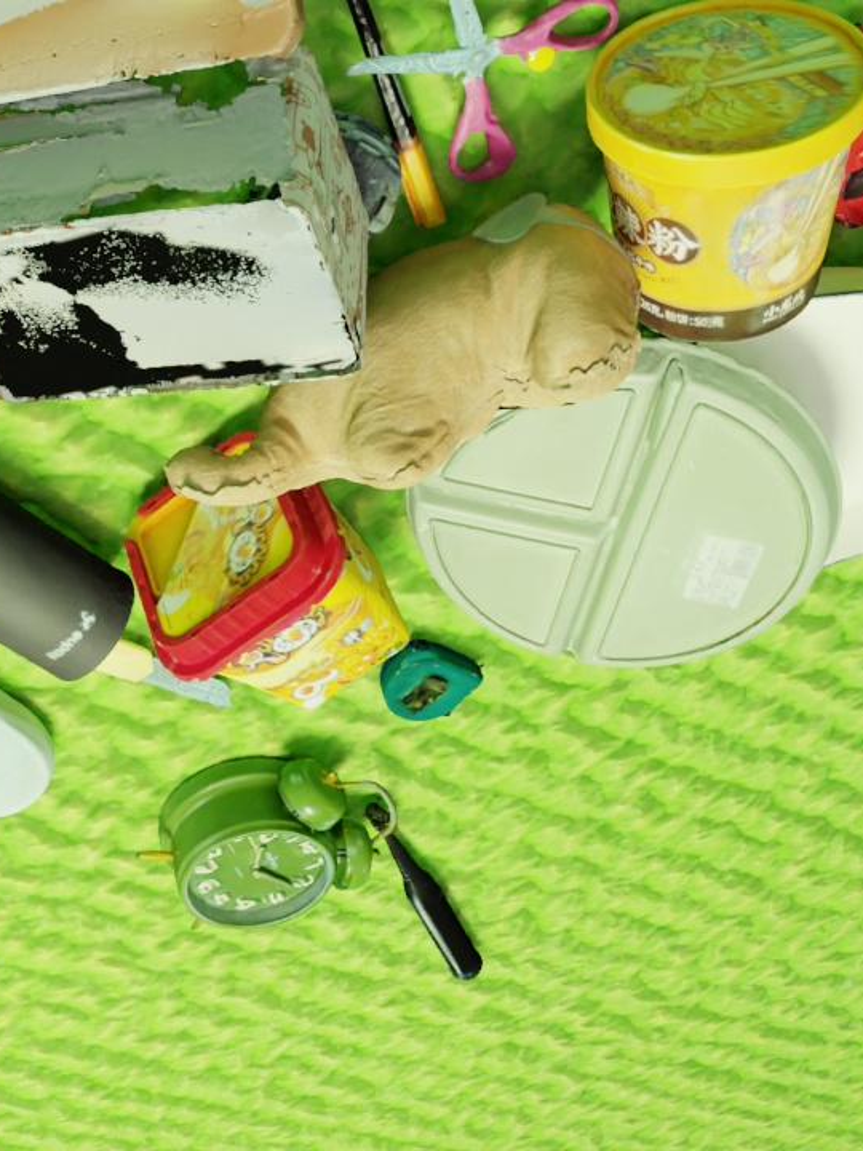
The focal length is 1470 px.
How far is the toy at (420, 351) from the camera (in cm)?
67.4
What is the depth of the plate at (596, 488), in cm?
78.4
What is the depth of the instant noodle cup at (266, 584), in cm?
77.8
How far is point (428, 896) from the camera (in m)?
1.023
